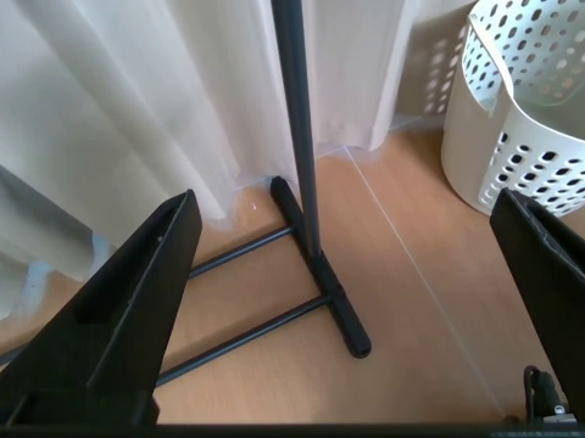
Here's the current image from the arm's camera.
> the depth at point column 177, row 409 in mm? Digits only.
732
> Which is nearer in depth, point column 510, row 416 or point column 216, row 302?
point column 510, row 416
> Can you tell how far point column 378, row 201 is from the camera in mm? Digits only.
877
